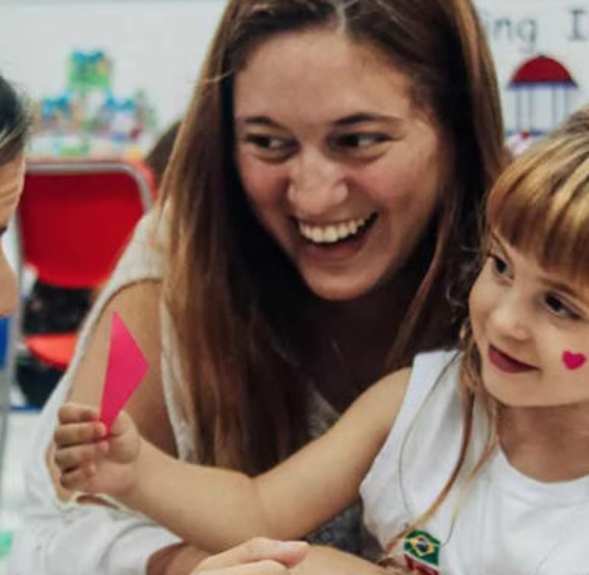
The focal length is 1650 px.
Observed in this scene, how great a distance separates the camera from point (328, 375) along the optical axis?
1.70 metres

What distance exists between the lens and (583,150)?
4.58 feet

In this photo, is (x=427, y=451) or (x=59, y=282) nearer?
(x=427, y=451)

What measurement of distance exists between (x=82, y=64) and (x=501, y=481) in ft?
16.2

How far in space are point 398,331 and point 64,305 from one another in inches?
112

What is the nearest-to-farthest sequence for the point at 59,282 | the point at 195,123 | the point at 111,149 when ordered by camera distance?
the point at 195,123
the point at 59,282
the point at 111,149

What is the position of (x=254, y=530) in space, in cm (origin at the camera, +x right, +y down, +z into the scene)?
(-4, 21, 144)

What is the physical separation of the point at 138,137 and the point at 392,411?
4685 mm

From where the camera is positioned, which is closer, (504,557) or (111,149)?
(504,557)

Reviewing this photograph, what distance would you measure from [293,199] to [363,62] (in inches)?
5.6

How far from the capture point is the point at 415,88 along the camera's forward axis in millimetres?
1575

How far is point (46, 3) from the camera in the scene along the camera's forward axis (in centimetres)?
620

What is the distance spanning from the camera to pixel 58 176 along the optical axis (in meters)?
3.92

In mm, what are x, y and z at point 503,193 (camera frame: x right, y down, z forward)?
(174, -78, 1383)

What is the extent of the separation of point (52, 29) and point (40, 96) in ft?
0.83

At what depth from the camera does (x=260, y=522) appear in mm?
1442

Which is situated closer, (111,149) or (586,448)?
(586,448)

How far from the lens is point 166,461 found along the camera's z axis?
56.2 inches

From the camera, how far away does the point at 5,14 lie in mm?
6202

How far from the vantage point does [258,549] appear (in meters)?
0.97

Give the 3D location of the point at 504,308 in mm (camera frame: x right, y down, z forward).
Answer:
(173, 18, 1365)

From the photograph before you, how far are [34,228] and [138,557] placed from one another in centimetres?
258

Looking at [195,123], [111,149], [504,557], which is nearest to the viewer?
[504,557]
